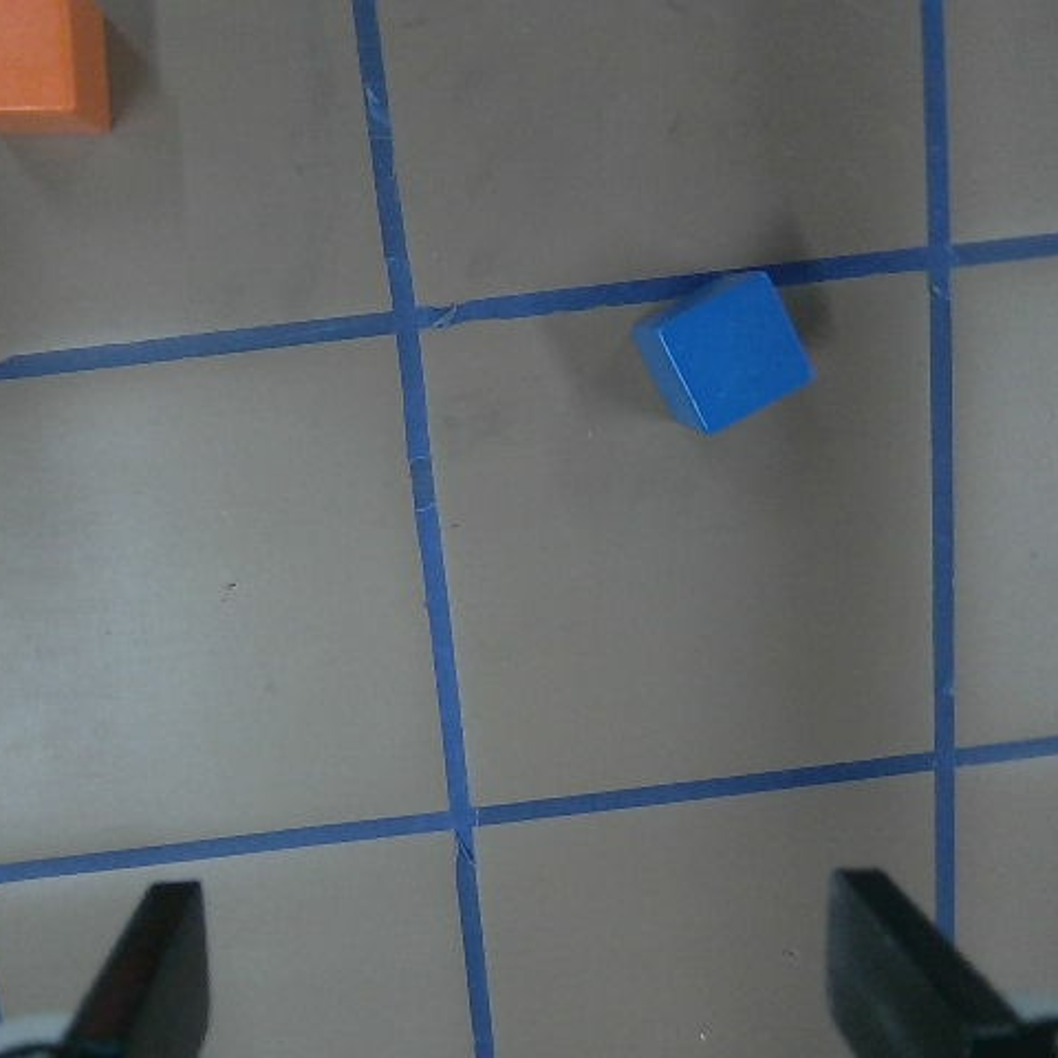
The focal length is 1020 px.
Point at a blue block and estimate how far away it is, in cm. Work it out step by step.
Position in the image: (726, 353)
Edge pixels: (658, 385), (788, 320)
Size in the image = √((788 - 658)² + (385 - 320)²) = 145 px
Real size ≈ 5.7 cm
Depth = focal length · real size / size in the image = 1020 · 5.7 / 145 = 40.1 cm
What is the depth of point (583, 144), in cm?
43.7
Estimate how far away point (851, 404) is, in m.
0.46
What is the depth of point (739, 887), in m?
0.51
